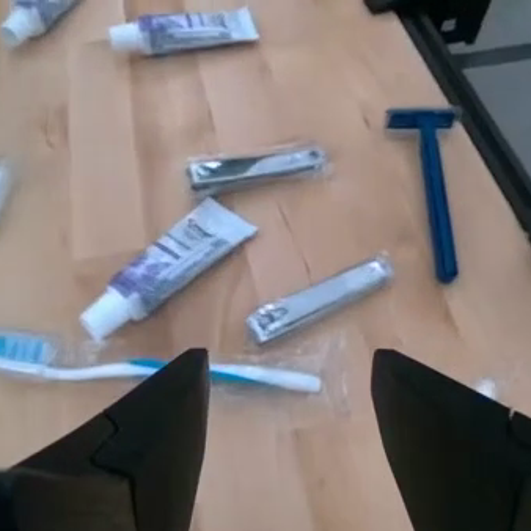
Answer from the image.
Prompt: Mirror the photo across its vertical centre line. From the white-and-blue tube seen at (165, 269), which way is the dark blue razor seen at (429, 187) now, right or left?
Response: left

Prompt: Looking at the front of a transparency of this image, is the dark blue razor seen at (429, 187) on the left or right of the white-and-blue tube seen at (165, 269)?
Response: right

